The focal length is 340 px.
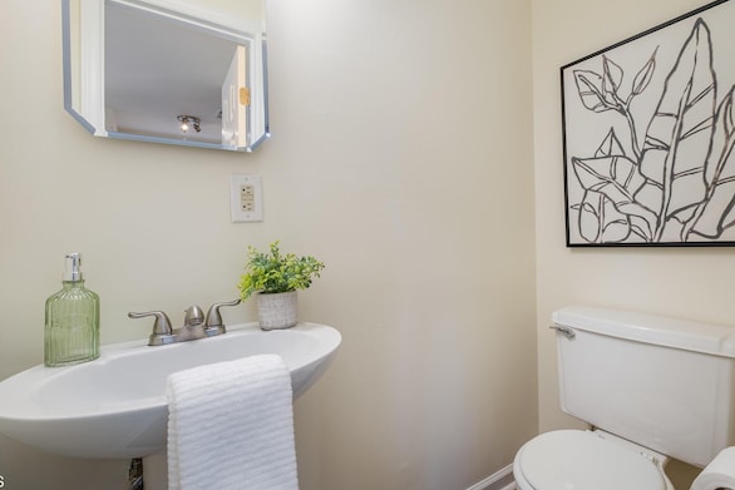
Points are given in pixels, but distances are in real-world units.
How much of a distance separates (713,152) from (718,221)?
0.72 feet

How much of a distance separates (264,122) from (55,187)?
0.48 m

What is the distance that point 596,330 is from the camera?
1179 mm

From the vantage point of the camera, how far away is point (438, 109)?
1.28 meters

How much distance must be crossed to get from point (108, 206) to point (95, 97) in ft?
0.79

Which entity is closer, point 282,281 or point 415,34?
point 282,281

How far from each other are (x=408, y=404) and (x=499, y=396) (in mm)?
493

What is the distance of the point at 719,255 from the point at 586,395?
2.04 ft

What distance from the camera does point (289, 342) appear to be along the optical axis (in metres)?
0.84

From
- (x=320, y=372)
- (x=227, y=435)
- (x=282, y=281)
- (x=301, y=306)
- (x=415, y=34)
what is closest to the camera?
(x=227, y=435)

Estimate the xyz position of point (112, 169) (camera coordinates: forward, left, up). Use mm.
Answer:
(770, 584, 173)

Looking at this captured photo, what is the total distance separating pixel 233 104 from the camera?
2.98 ft

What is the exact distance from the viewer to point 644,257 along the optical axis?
4.16 feet

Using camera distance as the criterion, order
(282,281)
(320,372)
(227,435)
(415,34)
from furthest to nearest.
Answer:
(415,34), (282,281), (320,372), (227,435)

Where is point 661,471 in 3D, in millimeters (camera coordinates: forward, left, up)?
(935, -788, -608)

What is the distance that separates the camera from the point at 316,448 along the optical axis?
1028 millimetres

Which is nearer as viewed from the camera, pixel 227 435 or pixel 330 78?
pixel 227 435

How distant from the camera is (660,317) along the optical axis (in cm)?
118

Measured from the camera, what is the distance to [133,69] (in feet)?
2.61

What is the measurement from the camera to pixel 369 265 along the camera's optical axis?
1.13m

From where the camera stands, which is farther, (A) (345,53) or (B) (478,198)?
(B) (478,198)

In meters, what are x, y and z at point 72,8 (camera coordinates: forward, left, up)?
(0.72, 0.63, 0.51)

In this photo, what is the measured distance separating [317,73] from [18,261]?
2.85 feet
